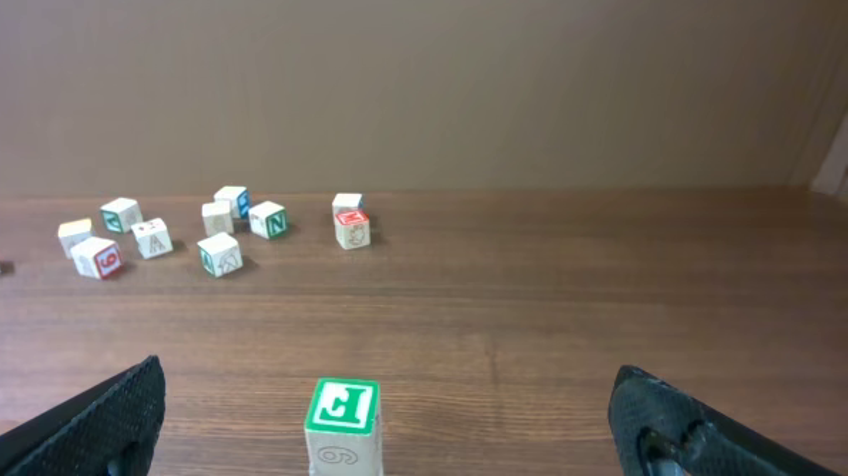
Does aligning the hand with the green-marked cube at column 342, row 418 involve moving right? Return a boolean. false
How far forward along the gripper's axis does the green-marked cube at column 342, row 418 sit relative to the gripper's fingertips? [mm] around 75 millimeters
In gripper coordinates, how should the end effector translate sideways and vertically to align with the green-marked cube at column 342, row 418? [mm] 20 millimeters left, 91 millimeters down
